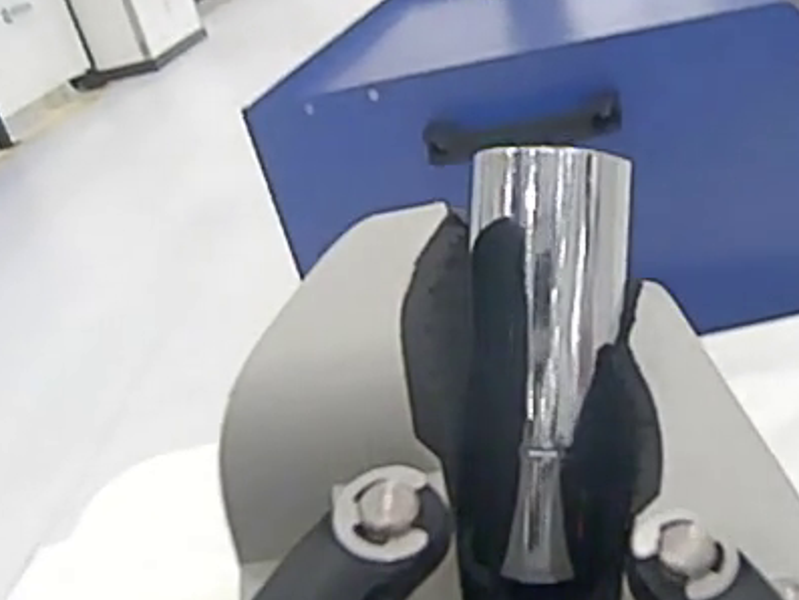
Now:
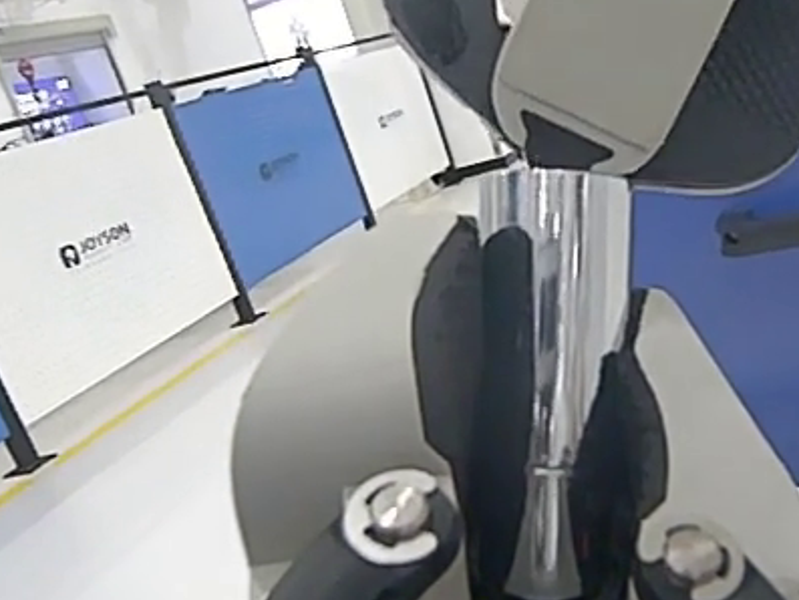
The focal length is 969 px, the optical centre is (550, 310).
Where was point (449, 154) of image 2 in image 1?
[89, 53]
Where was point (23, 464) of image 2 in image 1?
out of view
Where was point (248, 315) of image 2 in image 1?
out of view
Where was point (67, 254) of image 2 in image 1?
out of view
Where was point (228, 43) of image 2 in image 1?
out of view
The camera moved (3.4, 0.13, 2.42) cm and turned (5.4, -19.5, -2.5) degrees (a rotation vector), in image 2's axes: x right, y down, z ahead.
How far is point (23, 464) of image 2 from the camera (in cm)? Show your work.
In image 1: out of view, so can't triangulate
Estimated depth ≈ 342.0 cm
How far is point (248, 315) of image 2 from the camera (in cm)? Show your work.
In image 1: out of view, so can't triangulate
Estimated depth ≈ 483.3 cm
